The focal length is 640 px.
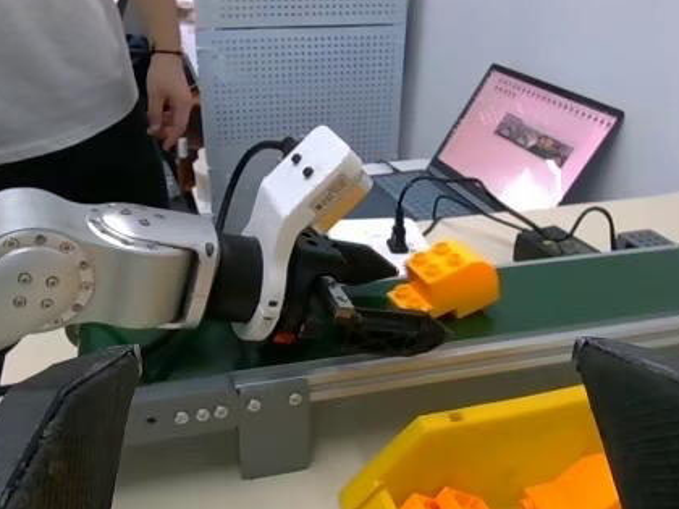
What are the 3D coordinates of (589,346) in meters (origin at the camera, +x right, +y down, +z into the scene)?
(0.039, 0.015, 0.102)

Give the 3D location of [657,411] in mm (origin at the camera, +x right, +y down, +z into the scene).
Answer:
(41, 20, 83)

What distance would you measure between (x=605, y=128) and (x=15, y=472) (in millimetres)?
1042

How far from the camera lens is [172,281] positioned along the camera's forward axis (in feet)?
1.082

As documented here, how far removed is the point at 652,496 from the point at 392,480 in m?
0.263

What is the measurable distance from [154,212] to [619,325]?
304 mm

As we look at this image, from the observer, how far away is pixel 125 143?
910mm

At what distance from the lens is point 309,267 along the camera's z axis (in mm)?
369

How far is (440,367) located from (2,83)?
710 millimetres

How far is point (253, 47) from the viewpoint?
144.6 centimetres

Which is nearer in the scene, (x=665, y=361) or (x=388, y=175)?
(x=665, y=361)

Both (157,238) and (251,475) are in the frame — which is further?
(251,475)

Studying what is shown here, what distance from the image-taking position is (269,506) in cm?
36.6

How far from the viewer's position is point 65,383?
0.075 metres

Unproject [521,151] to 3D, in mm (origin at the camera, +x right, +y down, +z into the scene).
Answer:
(305, -173, 1112)

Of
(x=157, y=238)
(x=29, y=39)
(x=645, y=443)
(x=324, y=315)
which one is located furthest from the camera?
(x=29, y=39)

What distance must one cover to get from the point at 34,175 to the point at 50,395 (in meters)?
0.886

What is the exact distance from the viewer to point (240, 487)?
0.376 m

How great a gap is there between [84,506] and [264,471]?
32.4 centimetres

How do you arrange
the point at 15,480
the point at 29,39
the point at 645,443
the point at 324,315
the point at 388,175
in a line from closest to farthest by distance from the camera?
the point at 15,480 < the point at 645,443 < the point at 324,315 < the point at 29,39 < the point at 388,175

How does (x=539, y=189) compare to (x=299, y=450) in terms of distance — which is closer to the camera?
(x=299, y=450)

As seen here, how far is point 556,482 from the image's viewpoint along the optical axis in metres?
0.364

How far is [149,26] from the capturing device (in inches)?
35.67
